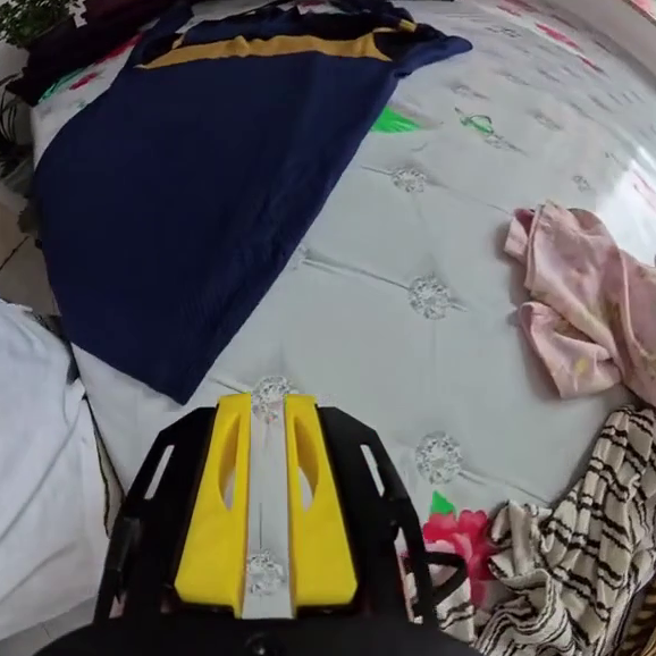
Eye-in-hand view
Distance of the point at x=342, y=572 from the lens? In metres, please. roughly 0.05 m
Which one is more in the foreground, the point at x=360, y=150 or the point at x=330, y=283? the point at x=330, y=283
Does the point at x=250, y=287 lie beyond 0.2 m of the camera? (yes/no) yes
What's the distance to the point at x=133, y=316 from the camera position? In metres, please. roughly 0.27 m
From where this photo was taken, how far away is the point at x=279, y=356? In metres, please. roughly 0.25 m
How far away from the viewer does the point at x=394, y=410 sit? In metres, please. roughly 0.23 m
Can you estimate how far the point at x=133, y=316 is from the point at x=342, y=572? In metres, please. roughly 0.29 m
